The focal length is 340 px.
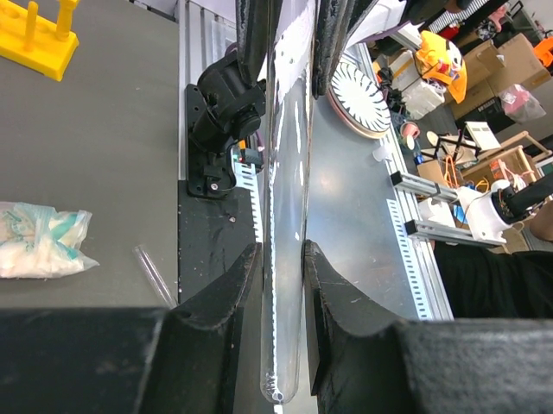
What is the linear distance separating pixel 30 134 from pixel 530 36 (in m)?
4.583

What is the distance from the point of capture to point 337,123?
2.501 feet

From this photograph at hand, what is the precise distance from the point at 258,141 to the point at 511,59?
149.77 inches

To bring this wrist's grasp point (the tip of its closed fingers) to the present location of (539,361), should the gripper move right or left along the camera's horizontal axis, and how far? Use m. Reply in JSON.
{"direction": "right", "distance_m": 0.023}

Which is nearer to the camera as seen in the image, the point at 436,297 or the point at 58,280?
the point at 58,280

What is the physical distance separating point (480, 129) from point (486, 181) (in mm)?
428

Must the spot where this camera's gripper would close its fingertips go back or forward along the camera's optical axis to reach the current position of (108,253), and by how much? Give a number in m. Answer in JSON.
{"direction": "forward", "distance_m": 0.225}

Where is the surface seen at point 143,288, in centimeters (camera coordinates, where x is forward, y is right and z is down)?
(38.1, -15.5, 9.2)

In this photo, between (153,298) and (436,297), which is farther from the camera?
(436,297)

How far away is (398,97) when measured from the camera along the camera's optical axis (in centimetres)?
273.6

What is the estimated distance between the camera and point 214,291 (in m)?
0.091

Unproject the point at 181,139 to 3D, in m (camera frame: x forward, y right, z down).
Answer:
(0.497, -0.146, -0.101)

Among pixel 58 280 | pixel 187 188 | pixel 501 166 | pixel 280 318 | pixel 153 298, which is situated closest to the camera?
pixel 280 318

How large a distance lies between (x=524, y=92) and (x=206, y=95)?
12.193ft

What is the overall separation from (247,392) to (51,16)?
0.572 meters

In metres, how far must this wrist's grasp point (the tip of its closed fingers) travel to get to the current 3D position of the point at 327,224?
0.462

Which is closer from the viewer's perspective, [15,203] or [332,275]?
[332,275]

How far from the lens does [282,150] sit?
11.9cm

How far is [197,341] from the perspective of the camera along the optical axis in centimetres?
3.6

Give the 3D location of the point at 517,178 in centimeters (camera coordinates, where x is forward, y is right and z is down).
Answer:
(235.0, 166.2, -20.8)

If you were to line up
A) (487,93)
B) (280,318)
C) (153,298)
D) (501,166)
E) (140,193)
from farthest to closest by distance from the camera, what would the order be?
(487,93), (501,166), (140,193), (153,298), (280,318)

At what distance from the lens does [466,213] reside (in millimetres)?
893

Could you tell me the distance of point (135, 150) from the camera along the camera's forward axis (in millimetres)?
445

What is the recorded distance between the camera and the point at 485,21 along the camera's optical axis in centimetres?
381.6

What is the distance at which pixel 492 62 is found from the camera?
10.782 feet

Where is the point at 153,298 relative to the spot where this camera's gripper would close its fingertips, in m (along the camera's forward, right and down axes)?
(0.233, -0.146, 0.085)

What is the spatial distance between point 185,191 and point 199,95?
0.178 metres
